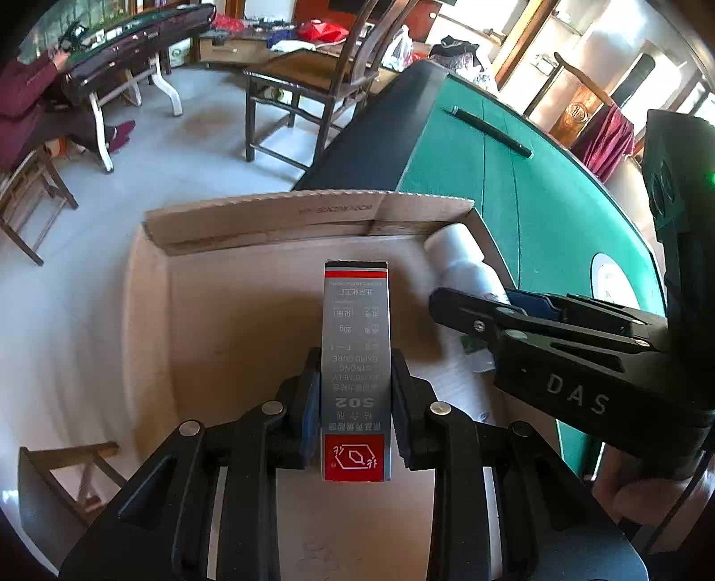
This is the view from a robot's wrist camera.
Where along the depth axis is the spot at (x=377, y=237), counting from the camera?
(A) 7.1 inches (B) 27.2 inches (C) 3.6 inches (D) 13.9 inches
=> A
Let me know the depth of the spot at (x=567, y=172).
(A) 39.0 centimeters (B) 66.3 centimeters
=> A
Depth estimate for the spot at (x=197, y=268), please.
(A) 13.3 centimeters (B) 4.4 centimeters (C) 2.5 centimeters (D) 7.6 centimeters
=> A
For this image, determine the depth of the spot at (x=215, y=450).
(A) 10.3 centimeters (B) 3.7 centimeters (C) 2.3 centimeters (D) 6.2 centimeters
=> D
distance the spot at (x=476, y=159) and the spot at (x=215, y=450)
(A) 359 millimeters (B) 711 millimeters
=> A
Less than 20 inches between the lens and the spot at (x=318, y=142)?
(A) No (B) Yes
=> A
